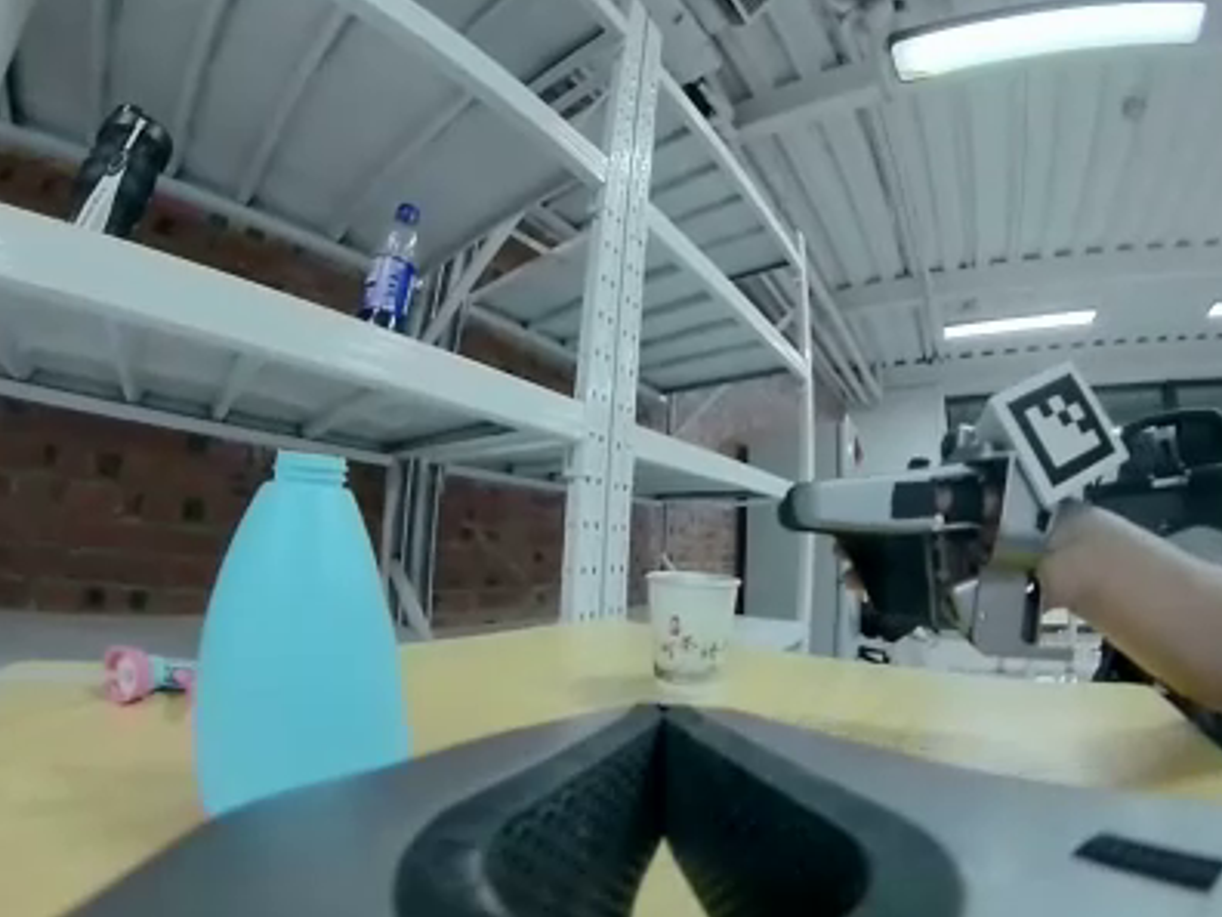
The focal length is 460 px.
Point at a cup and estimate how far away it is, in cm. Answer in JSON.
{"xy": [689, 625], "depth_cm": 34.2}
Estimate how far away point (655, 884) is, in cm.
13.3
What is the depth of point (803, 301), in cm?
156.1
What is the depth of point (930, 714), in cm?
29.0
